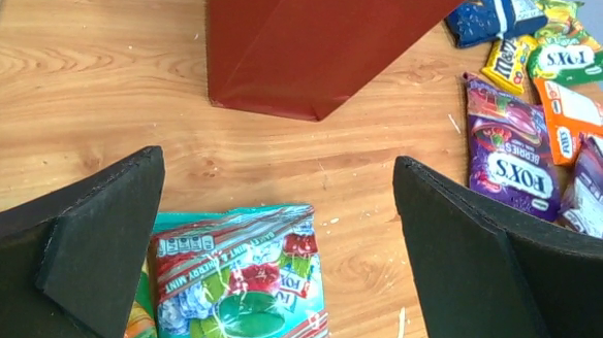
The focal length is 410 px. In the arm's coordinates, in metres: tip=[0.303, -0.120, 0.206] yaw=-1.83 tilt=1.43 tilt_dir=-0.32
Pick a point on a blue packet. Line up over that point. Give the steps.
Blue packet: at (239, 283)
Going straight down, the gripper lands at: (187, 251)
Error right in the picture ≈ 0.040 m
Error up in the picture ≈ -0.018 m
Picture right, in the arm's axes = (cos(yaw), sin(yaw)) = (cos(-1.83), sin(-1.83)) = (-0.256, -0.967)
Picture up, in the arm's axes = (-sin(yaw), cos(yaw)) = (0.967, -0.256)
Move = error right * picture right + error up * picture up = 0.040 * (-0.256, -0.967) + (-0.018) * (0.967, -0.256) = (-0.028, -0.034) m
Target = tip + move = (0.303, -0.120) + (-0.028, -0.034) = (0.275, -0.154) m
Distance to move = sqrt((-0.028)^2 + (-0.034)^2) = 0.044 m
Lined up before moving (within 0.02 m)? 0.044 >= 0.02, so no
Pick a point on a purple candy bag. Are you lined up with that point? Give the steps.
Purple candy bag: at (512, 170)
Going straight down, the gripper lands at: (187, 251)
Error right in the picture ≈ 0.356 m
Error up in the picture ≈ 0.123 m
Picture right, in the arm's axes = (cos(yaw), sin(yaw)) = (cos(-1.83), sin(-1.83)) = (-0.256, -0.967)
Picture up, in the arm's axes = (-sin(yaw), cos(yaw)) = (0.967, -0.256)
Move = error right * picture right + error up * picture up = 0.356 * (-0.256, -0.967) + 0.123 * (0.967, -0.256) = (0.028, -0.376) m
Target = tip + move = (0.303, -0.120) + (0.028, -0.376) = (0.331, -0.496) m
Distance to move = sqrt(0.028^2 + (-0.376)^2) = 0.377 m
Lined up (within 0.02 m)? 0.377 >= 0.02, so no
